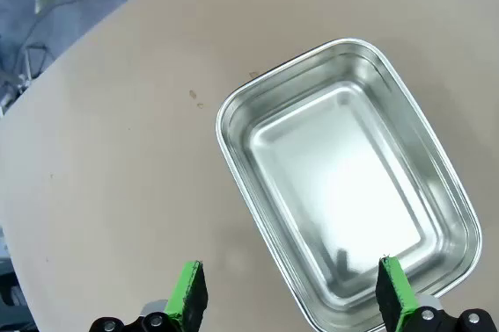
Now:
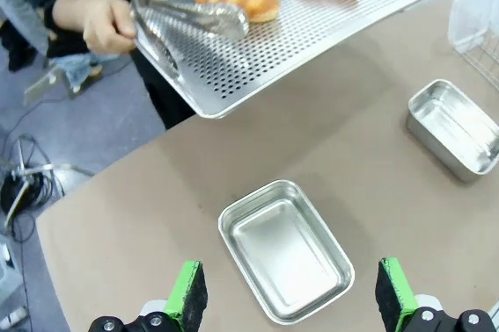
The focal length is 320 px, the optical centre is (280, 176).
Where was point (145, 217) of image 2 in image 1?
[107, 118]
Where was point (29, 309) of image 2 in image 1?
hidden
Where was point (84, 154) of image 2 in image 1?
hidden
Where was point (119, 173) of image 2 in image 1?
[79, 55]
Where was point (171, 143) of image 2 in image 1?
out of view
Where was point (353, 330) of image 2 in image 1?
hidden
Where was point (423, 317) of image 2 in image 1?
on the gripper
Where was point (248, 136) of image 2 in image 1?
out of view
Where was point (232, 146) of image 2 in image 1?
out of view
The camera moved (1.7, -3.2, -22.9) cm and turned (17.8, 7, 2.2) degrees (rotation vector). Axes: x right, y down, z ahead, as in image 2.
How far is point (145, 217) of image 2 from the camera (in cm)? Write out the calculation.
Match in image 1: (107, 118)
Lens distortion: too large to triangulate
Depth ~ 49.1 cm
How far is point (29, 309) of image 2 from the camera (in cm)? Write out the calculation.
Match in image 1: hidden, so can't triangulate
Depth ~ 119.1 cm
